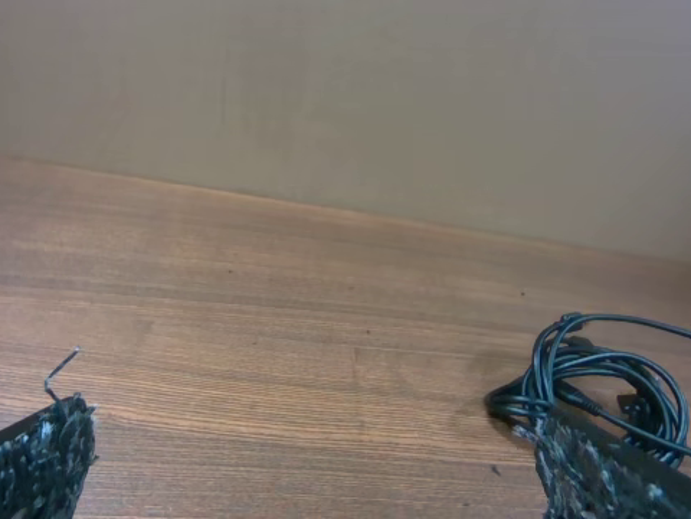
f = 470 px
I need to know if point x=408, y=384 is closer than 500 millimetres to the camera. Yep
From the camera, how far is point x=212, y=228? Around 511 millimetres
Which one is less deep in the scene, point x=449, y=421 or point x=416, y=339? Point x=449, y=421
which one closer to camera, point x=628, y=258 or point x=688, y=378? Point x=688, y=378
Camera-to-point x=186, y=326 range? Around 365 millimetres
Straight-line distance, point x=449, y=421 to point x=416, y=339? Around 91 millimetres
